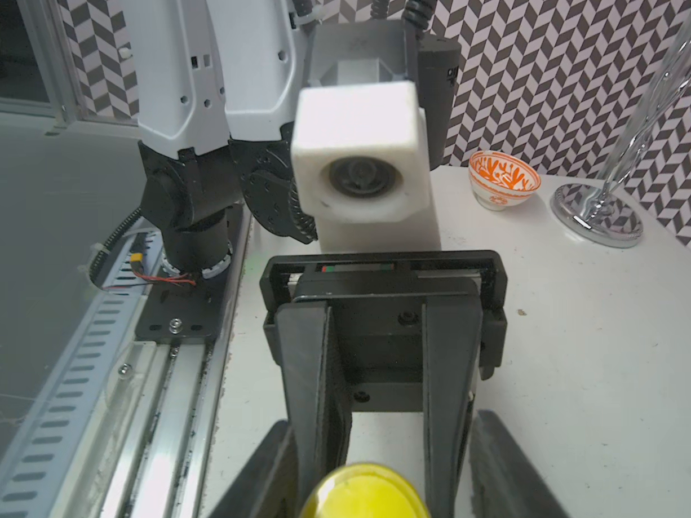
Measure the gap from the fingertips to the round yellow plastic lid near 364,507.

About 1.5 cm from the round yellow plastic lid near 364,507.

